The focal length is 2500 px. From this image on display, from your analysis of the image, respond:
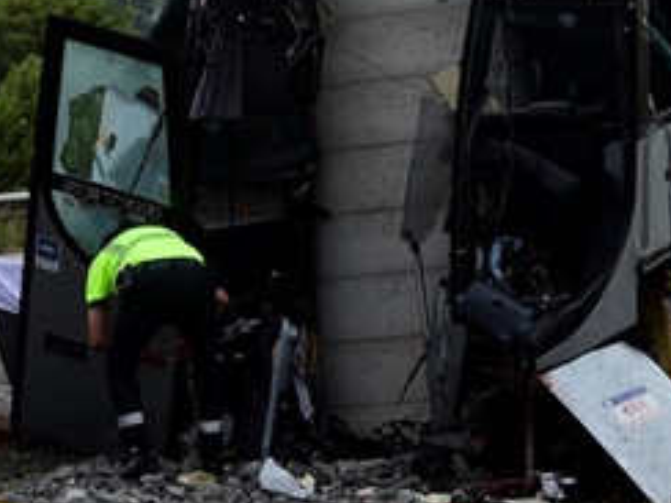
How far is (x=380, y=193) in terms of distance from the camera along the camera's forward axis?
11.9 m

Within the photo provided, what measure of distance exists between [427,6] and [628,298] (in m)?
1.93

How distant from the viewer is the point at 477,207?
1072 cm

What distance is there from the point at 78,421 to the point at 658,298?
2928mm

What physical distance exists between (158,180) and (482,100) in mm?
1915

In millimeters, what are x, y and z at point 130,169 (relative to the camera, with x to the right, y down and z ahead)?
(-970, -391, 11878)

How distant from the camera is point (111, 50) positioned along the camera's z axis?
11892 mm

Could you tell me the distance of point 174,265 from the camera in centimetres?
1109

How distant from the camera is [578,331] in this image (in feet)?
34.2

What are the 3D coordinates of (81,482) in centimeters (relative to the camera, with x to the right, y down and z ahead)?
(-110, 100, 1092)

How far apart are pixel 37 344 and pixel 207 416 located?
3.94 ft

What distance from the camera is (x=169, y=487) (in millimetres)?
10779

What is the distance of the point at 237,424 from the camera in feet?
38.0

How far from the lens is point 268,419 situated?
11.5 m

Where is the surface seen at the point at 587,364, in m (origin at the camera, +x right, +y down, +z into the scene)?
(1.04, 0.46, 10.28)

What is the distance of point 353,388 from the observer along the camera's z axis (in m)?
12.0

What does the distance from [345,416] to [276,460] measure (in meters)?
0.75

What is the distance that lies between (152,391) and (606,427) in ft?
8.14
